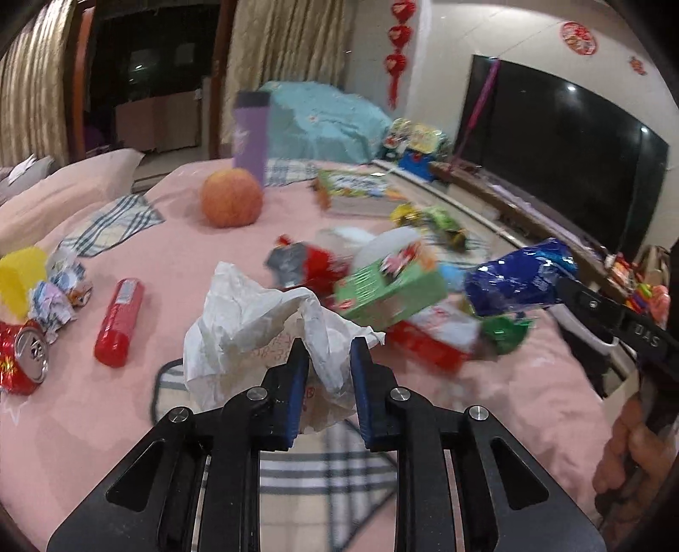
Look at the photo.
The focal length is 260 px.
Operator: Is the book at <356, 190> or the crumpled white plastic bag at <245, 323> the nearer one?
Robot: When the book at <356, 190> and the crumpled white plastic bag at <245, 323> are compared by distance to the camera, the closer is the crumpled white plastic bag.
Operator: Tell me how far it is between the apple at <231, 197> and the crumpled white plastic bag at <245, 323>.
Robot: The straight-line distance between the apple at <231, 197> and the crumpled white plastic bag at <245, 323> is 275 mm.
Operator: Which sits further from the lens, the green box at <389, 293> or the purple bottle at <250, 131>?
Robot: Given the purple bottle at <250, 131> and the green box at <389, 293>, the farther one from the lens is the purple bottle.
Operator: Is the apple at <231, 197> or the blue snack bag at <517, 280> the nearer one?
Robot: Of the apple at <231, 197> and the blue snack bag at <517, 280>, the camera is closer to the blue snack bag.
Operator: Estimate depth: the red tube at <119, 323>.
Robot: The red tube at <119, 323> has a depth from the camera of 168 mm.
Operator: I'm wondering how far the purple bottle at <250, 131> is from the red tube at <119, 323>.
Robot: The red tube at <119, 323> and the purple bottle at <250, 131> sit about 355 mm from each other.
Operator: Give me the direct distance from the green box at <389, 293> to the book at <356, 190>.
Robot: The estimated distance from the book at <356, 190> to the green box at <389, 293> is 329 mm.
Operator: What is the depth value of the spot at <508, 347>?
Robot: The scene depth at the spot at <508, 347> is 204 mm.
